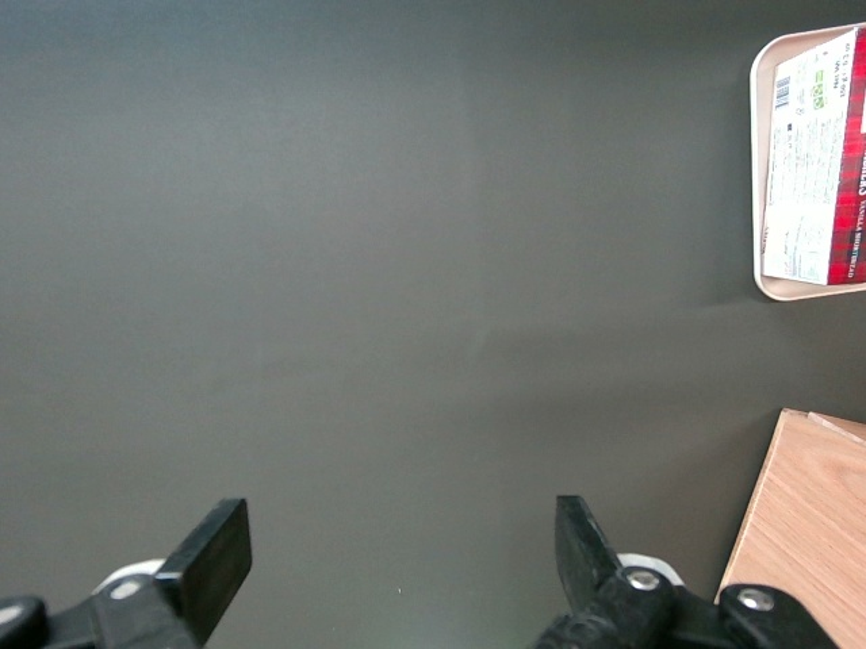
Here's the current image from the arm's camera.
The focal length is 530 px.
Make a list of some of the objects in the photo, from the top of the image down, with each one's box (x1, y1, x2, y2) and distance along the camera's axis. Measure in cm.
pink plastic tray: [750, 24, 866, 302], 49.4 cm
red and white box: [762, 28, 866, 285], 45.0 cm
light wooden box: [721, 410, 866, 649], 52.2 cm

